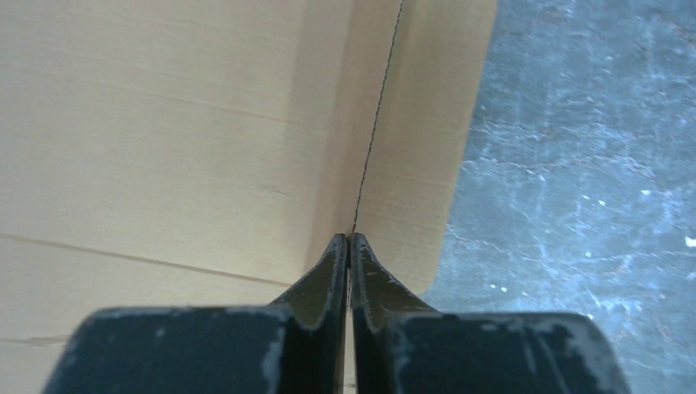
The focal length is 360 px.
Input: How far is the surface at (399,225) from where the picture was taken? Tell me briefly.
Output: The surface at (399,225) is at a depth of 0.198 metres.
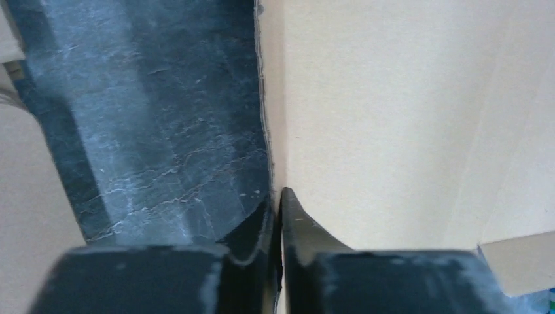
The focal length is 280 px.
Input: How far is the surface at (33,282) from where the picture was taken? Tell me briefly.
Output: The surface at (33,282) is at a depth of 0.121 metres.
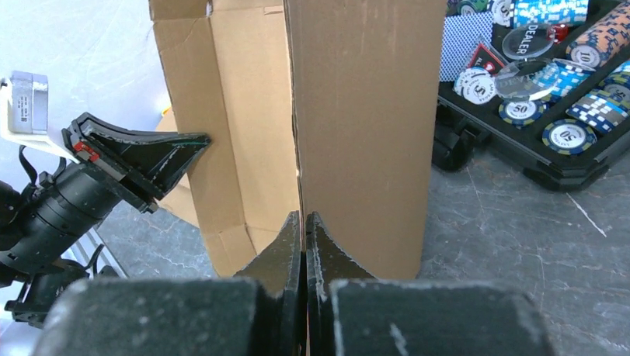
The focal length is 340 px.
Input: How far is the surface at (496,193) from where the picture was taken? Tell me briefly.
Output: The surface at (496,193) is at a depth of 0.376 metres.
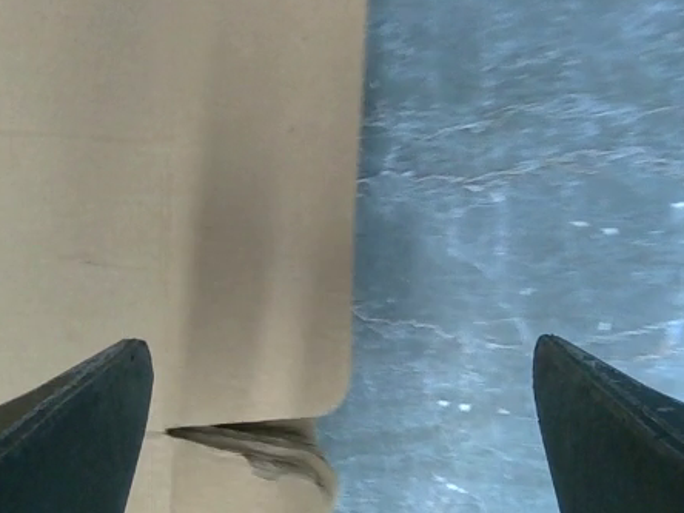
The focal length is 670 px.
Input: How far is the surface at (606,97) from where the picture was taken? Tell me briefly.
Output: The surface at (606,97) is at a depth of 0.220 metres.
